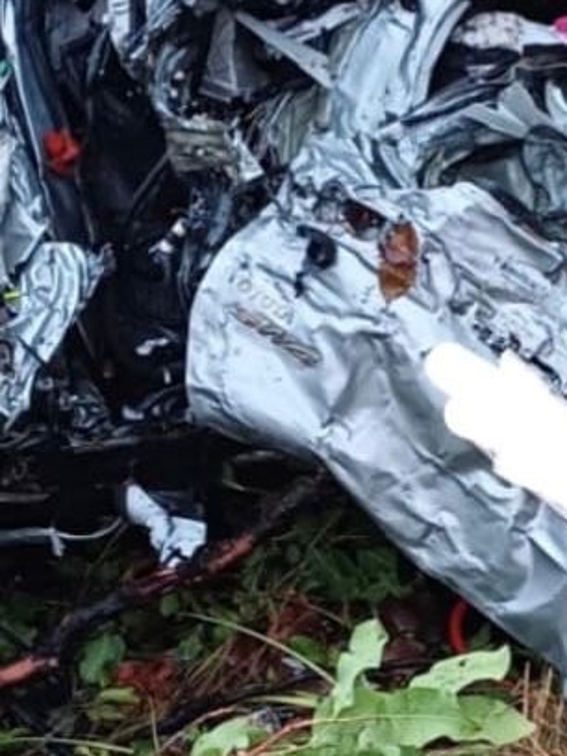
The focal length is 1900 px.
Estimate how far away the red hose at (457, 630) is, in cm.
337.3
